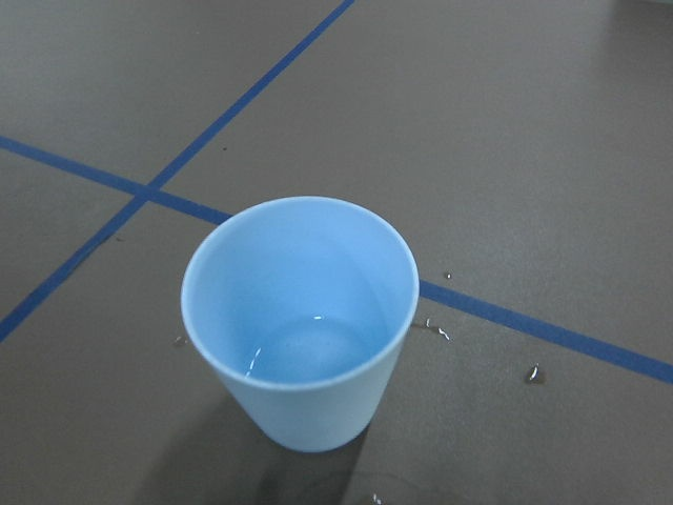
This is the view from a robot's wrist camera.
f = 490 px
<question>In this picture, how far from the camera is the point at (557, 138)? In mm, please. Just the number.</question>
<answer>325</answer>
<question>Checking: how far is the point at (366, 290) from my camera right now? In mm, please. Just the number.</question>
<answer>201</answer>
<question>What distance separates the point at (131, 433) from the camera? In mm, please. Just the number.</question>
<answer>207</answer>
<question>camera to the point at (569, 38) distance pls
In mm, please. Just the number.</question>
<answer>408</answer>
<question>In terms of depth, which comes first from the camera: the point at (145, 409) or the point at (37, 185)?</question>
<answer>point at (145, 409)</answer>
